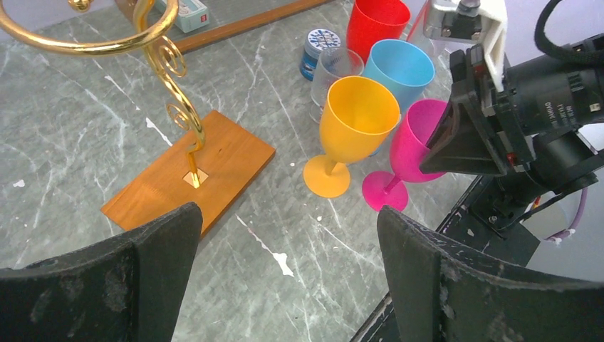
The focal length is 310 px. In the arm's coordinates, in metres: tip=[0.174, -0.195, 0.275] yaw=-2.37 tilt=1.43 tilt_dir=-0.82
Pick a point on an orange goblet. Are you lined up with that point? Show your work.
Orange goblet: pixel (361, 112)
Spot straight below the gripper: (258, 296)
Offset right in the image ≈ 0.107 m
Offset up in the image ≈ 0.209 m
Image right, in the arm's axes = (cos(yaw), sin(yaw)) = (cos(-2.37), sin(-2.37)) = (-0.717, -0.697)
Image up, in the arm's axes = (-sin(yaw), cos(yaw)) = (0.697, -0.717)
Move = offset right × image right + offset up × image up = 0.107 × (-0.717, -0.697) + 0.209 × (0.697, -0.717) = (0.069, -0.224) m
Target = tip + move = (0.174, -0.195) + (0.069, -0.224) = (0.243, -0.419) m
Length of the move = √(0.069² + (-0.224)²) = 0.234 m
Lined up (within 0.02 m)? 0.234 ≥ 0.02, so no
